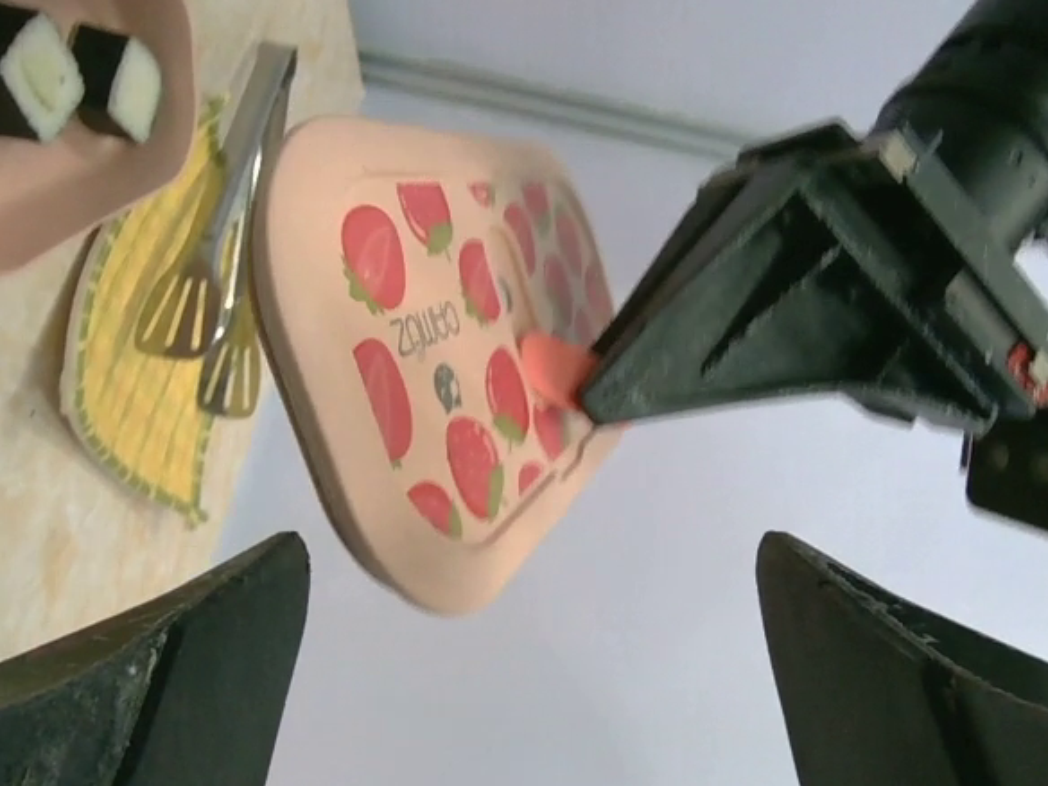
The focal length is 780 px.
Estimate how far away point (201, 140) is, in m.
0.480
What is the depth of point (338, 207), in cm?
14.4
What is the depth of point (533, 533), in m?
0.190
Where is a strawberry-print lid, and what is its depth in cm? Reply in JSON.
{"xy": [427, 255], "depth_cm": 16.9}
